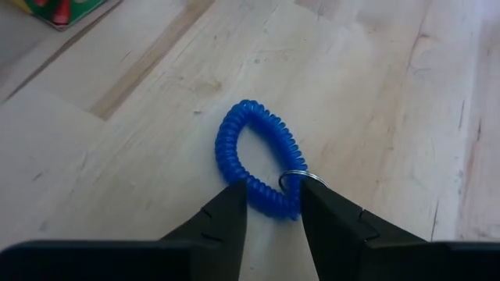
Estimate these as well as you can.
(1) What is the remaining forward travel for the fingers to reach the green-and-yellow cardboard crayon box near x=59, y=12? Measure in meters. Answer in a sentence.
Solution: Moving straight along its axis, the tool tip reaches the level of the green-and-yellow cardboard crayon box near x=59, y=12 after 0.056 meters.
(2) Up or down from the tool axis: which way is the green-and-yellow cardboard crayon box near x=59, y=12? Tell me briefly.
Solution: You'd move up.
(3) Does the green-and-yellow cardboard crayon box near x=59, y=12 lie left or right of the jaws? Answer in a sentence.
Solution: To center on the green-and-yellow cardboard crayon box near x=59, y=12, the arm must translate left.
